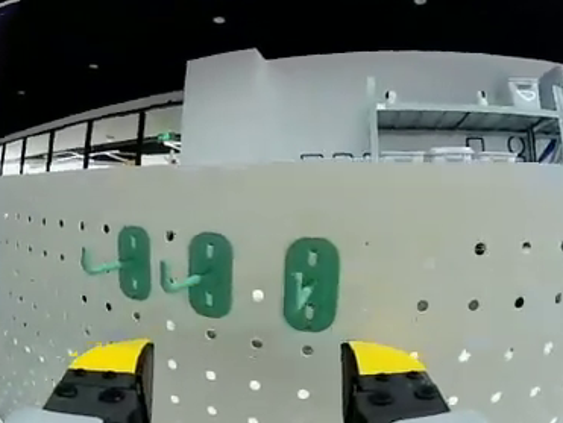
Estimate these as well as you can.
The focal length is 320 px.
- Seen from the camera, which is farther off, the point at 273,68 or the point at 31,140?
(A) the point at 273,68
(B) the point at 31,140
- (B) the point at 31,140
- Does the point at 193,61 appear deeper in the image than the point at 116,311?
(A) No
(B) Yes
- (B) Yes
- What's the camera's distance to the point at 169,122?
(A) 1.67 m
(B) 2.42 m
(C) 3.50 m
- (C) 3.50 m
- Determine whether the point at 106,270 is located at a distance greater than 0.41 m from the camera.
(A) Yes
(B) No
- (B) No
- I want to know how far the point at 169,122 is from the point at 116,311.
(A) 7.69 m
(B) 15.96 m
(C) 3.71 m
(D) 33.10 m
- (C) 3.71 m
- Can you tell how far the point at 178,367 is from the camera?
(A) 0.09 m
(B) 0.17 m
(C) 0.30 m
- (B) 0.17 m
